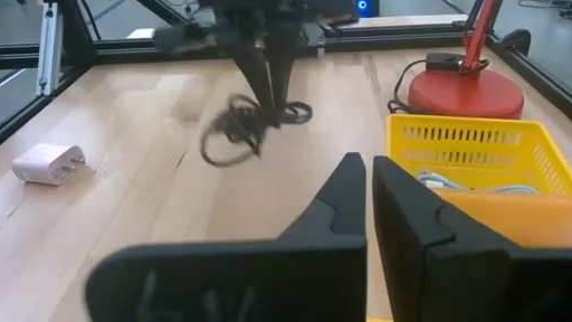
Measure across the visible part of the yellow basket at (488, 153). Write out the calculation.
Real span ≈ 15.8 cm
Opposite edges: (387, 146), (563, 159)
Apparent span = √((563 - 387)² + (159 - 146)²) = 176 px
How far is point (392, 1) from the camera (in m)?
3.471
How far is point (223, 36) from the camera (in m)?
0.312
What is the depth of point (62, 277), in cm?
28.3
